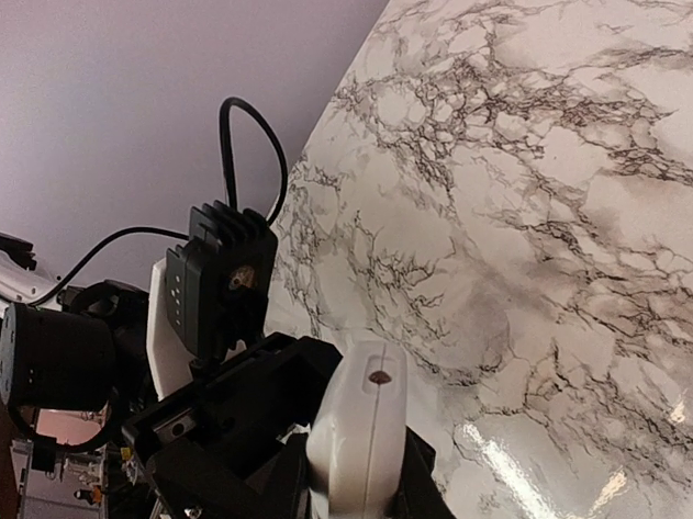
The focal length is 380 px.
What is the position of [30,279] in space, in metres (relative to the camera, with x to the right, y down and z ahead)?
(-0.272, 0.018, 0.247)

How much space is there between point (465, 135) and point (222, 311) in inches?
11.06

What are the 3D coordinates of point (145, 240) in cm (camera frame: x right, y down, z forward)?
(-37.7, -3.5, 64.2)

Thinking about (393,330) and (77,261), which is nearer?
(393,330)

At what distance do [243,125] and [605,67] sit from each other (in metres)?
0.554

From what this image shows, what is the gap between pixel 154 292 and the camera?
0.129 meters

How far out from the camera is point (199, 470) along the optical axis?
0.112 m

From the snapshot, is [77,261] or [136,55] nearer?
[136,55]

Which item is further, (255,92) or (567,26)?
(255,92)

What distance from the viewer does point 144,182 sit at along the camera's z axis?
598mm

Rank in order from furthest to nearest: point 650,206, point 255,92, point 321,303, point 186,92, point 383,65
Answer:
1. point 255,92
2. point 186,92
3. point 383,65
4. point 321,303
5. point 650,206

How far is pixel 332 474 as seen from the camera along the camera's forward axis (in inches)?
2.57

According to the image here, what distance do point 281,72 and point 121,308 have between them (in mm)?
520

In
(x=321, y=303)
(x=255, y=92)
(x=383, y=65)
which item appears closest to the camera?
(x=321, y=303)

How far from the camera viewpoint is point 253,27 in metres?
0.546

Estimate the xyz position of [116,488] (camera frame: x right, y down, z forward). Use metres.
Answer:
(-1.809, 1.832, 2.237)

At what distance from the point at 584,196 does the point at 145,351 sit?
0.943 ft

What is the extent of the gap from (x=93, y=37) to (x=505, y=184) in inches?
24.96

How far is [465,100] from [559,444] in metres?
0.306

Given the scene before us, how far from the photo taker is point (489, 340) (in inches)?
9.80

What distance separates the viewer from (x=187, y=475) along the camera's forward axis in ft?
0.355

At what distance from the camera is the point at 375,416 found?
0.071 m

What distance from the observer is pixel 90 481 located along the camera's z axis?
7.185 feet
